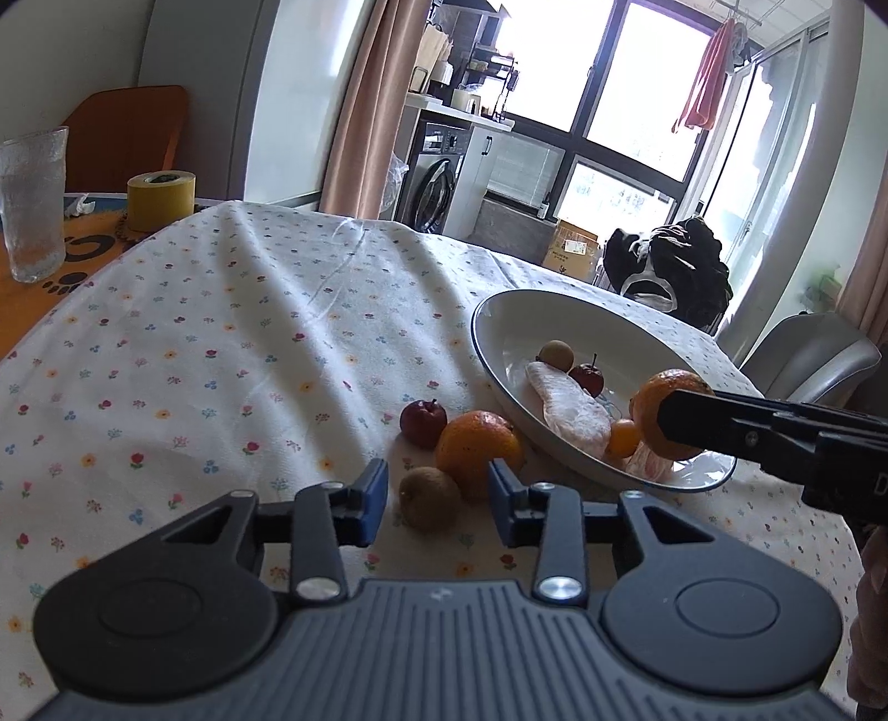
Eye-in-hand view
check: width of the brown round fruit located at [427, 491] < 1.2 centimeters?
A: Yes
B: No
Answer: B: No
Hey, which is nearer the camera, the yellow tape roll or the brown round fruit located at [427, 491]?
A: the yellow tape roll
B: the brown round fruit
Answer: B: the brown round fruit
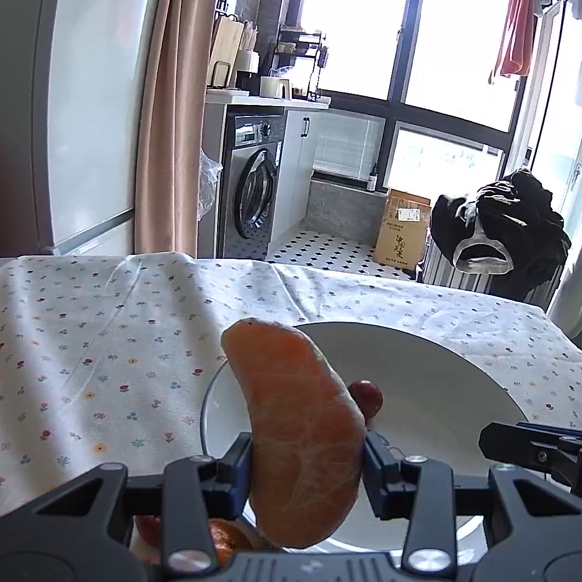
check: width of the peeled segment < 2 centimeters?
A: Yes
B: No
Answer: B: No
Hey, which is nearer the camera, the peeled segment or the white plate?
A: the white plate
B: the peeled segment
Answer: B: the peeled segment
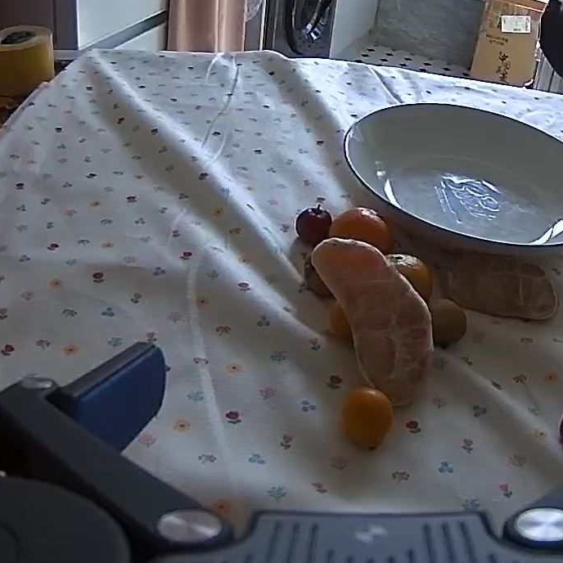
Hey, which is nearer the camera, the small brown round fruit located at [449, 320] or the yellow tape roll?
A: the yellow tape roll
B: the small brown round fruit
Answer: B: the small brown round fruit
